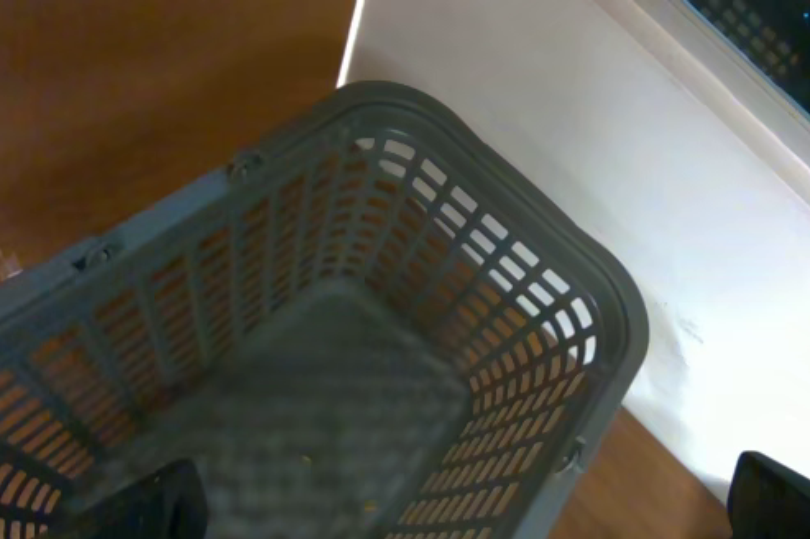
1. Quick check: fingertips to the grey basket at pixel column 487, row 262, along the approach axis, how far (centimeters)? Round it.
about 38 cm
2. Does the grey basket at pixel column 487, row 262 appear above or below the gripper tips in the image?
above
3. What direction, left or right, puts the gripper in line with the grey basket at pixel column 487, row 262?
right
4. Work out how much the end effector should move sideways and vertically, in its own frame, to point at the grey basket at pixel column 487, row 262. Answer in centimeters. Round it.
1 cm right, 11 cm down
